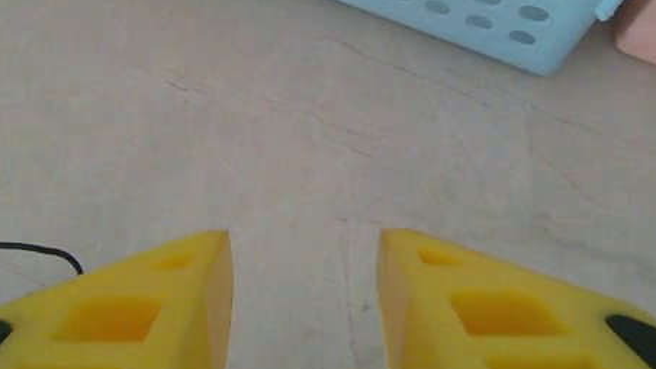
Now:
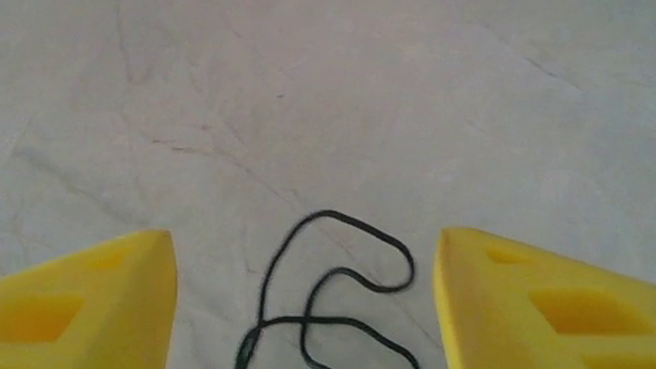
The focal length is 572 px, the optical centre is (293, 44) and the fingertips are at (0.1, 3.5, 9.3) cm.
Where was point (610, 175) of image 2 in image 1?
[233, 152]
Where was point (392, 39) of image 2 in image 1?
[60, 94]
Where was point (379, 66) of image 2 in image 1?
[51, 119]
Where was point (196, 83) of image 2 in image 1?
out of view
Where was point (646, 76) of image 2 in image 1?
[249, 73]
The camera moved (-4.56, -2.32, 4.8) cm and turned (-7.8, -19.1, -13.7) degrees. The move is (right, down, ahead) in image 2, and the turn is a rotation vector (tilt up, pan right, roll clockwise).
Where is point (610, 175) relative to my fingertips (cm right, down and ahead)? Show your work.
Match in image 1: (233, 152)
Lens distortion: small
Without the rotation = (233, 152) rotated by (7.8, 19.1, 13.7) degrees = (409, 80)
Disparity in x = 409 − 610 = -201 px
Pixels from centre = 409 − 293 = 116 px
Depth = (focal length × move right − pixels from centre × move ahead) ÷ disparity = (572 × (-4.56) − 116 × 4.8) ÷ (-201) = (-2608.32 − 556.8) ÷ (-201) = -3165.12 ÷ (-201) = 15.7 cm
Right of the camera = (x − centre x) × depth ÷ focal length = (610 − 293) × 15.7 ÷ 572 = 8.7 cm
Down from the camera = (y − centre y) × depth ÷ focal length = (175 − 44) × 15.7 ÷ 572 = 3.6 cm
From the fingertips = (right, down, depth) − fingertips = (8.7, 3.6, 15.7) − (0.1, 3.5, 9.3) = (8.6, 0.1, 6.4) cm
Is that point where the fingertips would close? no
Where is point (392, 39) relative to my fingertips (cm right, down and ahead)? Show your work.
Match in image 1: (60, 94)
Lens distortion: small
Without the rotation = (60, 94) rotated by (7.8, 19.1, 13.7) degrees = (265, -16)
Disparity in x = 265 − 392 = -127 px
Pixels from centre = 265 − 293 = -28 px
Depth = (focal length × move right − pixels from centre × move ahead) ÷ disparity = (572 × (-4.56) − (-28) × 4.8) ÷ (-127) = (-2608.32 − (-134.4)) ÷ (-127) = -2473.92 ÷ (-127) = 19.5 cm
Right of the camera = (x − centre x) × depth ÷ focal length = (392 − 293) × 19.5 ÷ 572 = 3.4 cm
Down from the camera = (y − centre y) × depth ÷ focal length = (39 − 44) × 19.5 ÷ 572 = -0.2 cm
From the fingertips = (right, down, depth) − fingertips = (3.4, -0.2, 19.5) − (0.1, 3.5, 9.3) = (3.3, -3.7, 10.2) cm
Is that point where the fingertips would close? no
